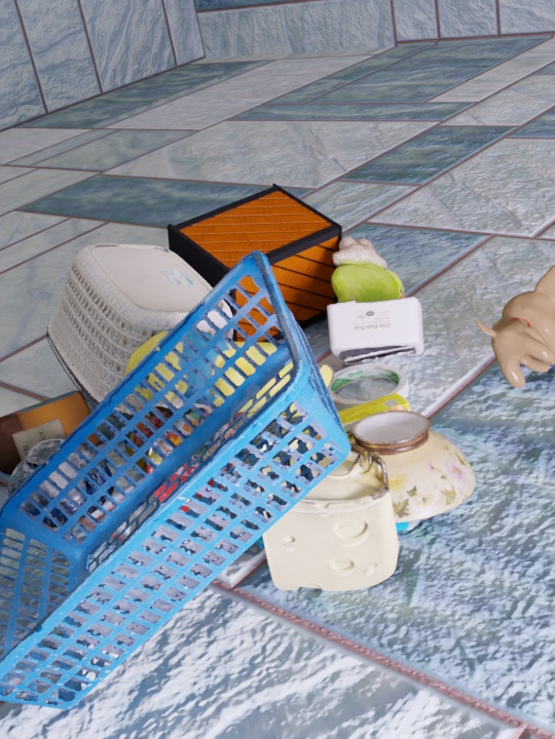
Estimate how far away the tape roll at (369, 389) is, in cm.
106.0
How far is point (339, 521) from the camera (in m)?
0.733
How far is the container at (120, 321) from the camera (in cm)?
111.2
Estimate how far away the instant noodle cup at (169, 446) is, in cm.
95.9
